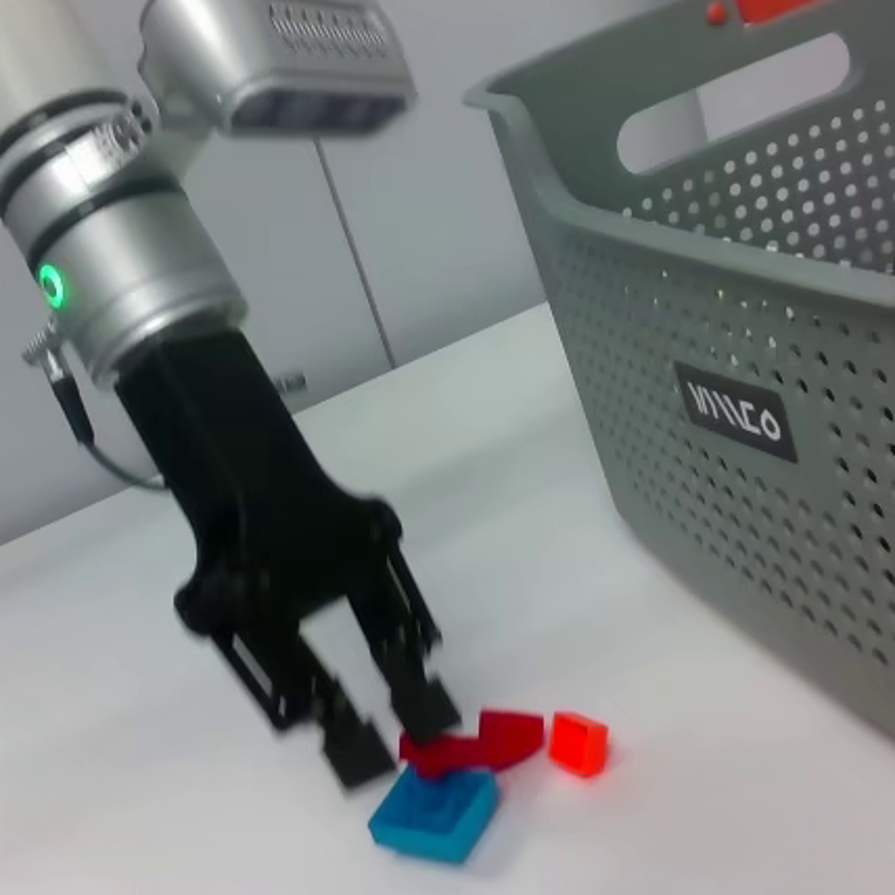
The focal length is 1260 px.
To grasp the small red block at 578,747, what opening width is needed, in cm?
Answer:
1.9 cm.
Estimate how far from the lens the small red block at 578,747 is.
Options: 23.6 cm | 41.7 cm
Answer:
41.7 cm
